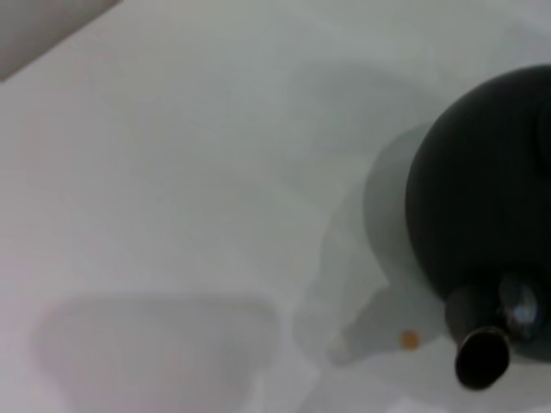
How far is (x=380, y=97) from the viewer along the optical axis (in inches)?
13.54

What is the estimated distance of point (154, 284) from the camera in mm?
270

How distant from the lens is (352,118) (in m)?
0.334

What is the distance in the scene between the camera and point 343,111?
1.103 ft

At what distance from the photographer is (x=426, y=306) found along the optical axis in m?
0.275

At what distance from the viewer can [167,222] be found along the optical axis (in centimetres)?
28.9

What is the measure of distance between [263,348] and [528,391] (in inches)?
5.13

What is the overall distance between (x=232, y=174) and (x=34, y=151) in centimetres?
11.5

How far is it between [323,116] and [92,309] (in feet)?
0.584

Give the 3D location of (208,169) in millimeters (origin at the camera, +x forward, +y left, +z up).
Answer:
(308, 36, 23)

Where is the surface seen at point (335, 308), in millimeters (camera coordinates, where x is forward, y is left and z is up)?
(271, -34, -52)

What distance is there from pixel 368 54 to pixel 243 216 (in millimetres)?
154

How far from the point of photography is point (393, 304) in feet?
0.899

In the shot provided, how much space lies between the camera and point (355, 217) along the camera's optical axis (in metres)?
0.299

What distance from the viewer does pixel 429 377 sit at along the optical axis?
0.257 meters

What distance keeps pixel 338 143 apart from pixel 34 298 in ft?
0.626

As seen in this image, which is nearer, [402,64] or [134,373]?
[134,373]

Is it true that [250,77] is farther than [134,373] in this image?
Yes

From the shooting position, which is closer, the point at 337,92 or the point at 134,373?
the point at 134,373

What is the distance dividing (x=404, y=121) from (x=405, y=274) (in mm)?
106

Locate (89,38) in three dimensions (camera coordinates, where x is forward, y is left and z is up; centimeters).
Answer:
(35.1, 12.0, 11.3)
